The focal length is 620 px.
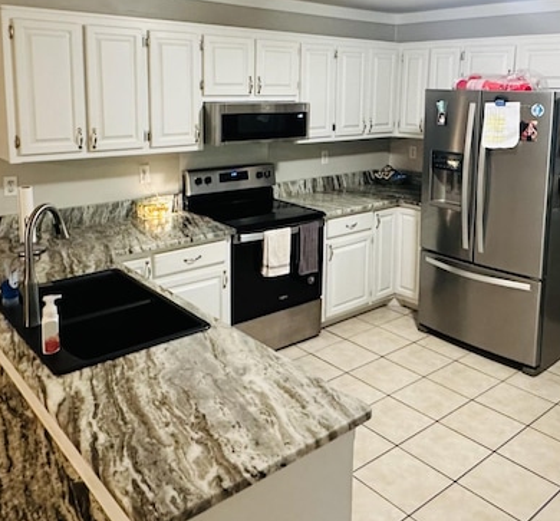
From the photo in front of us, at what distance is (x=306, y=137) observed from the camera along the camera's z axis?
444 cm

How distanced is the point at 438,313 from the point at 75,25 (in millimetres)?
2988

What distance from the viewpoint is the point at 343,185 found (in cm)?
527

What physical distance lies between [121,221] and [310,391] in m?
2.41

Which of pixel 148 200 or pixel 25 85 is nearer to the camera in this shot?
pixel 25 85

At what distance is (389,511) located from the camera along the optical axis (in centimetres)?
265

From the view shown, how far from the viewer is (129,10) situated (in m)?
3.66

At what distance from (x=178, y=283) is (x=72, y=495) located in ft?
6.86

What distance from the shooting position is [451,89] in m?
4.30

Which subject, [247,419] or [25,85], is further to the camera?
[25,85]

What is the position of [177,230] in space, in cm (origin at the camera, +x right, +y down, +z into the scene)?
(-60, -18, 363)

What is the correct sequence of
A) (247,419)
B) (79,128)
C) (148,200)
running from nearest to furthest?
1. (247,419)
2. (79,128)
3. (148,200)

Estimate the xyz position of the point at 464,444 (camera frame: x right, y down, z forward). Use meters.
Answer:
(0.95, 0.94, 3.18)

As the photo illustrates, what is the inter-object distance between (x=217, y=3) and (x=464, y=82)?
171cm

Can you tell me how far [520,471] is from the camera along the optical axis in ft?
9.72

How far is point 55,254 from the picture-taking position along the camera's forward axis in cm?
306

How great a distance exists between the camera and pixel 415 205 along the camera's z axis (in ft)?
15.7

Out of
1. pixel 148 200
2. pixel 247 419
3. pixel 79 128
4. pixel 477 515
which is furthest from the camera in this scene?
pixel 148 200

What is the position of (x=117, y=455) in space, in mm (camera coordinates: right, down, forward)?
(-376, 450, 1407)

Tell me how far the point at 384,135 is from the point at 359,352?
1884 millimetres

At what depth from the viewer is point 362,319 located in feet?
15.9

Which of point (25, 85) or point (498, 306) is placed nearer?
point (25, 85)

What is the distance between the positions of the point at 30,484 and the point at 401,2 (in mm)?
4230
